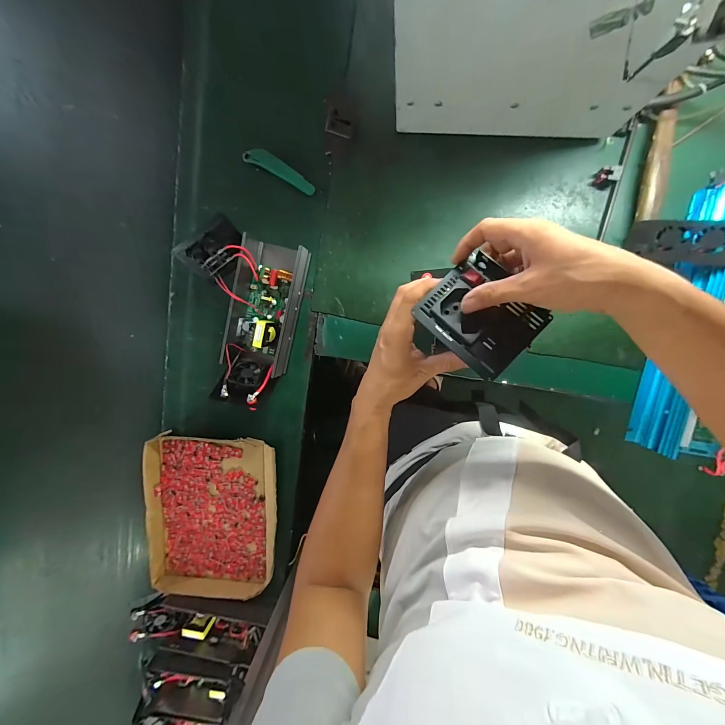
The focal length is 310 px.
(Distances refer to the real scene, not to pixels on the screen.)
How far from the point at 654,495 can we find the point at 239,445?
163.1cm

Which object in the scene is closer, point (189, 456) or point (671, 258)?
point (671, 258)

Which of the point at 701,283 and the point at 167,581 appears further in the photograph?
the point at 167,581

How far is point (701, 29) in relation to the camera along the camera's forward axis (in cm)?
21.6

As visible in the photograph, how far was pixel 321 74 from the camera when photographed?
1.672 feet

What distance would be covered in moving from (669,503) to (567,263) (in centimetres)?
164.0

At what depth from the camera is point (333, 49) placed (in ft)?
1.674

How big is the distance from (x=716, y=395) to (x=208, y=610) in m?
0.844

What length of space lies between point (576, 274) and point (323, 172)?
1.492ft

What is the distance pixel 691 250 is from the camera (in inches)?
17.26

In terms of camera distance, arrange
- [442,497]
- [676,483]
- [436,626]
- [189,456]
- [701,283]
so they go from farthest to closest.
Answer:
1. [676,483]
2. [189,456]
3. [701,283]
4. [442,497]
5. [436,626]

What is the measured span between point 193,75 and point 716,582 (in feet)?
7.619

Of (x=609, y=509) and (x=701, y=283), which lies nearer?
(x=609, y=509)

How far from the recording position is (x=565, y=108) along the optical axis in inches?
17.23

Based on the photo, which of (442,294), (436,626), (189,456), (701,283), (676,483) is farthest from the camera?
(676,483)

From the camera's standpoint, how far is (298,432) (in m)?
0.595

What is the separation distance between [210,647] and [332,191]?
93.0 cm

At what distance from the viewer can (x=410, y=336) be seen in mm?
314

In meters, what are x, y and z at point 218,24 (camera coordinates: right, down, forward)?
(-0.242, -0.568, 0.522)

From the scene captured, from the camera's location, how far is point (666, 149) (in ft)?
1.455

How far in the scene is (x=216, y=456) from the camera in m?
0.612

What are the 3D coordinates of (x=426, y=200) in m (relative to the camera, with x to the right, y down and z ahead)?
(0.108, -0.273, 0.521)

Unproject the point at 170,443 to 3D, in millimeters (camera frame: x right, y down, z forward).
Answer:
(-382, 162, 619)
